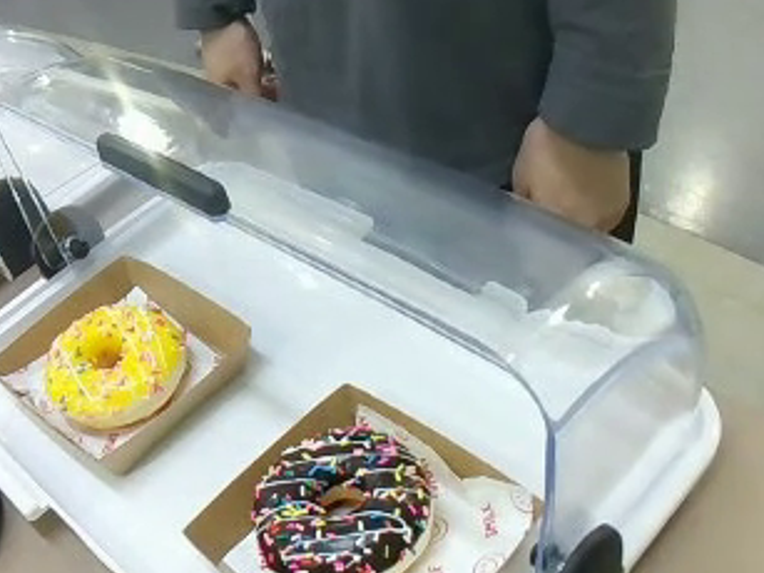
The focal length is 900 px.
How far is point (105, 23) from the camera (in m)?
2.836
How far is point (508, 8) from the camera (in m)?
0.572
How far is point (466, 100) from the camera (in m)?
0.636
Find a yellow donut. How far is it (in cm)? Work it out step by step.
Pixel: (118, 364)
Edges: (66, 415), (165, 316)
Size in the image = sqrt((165 - 66)^2 + (415 - 316)^2) = 140 px
Physical size: about 9.1 cm
Distance from the camera = focal length * physical size / size in the image = 900 * 9.1 / 140 = 58.5 cm
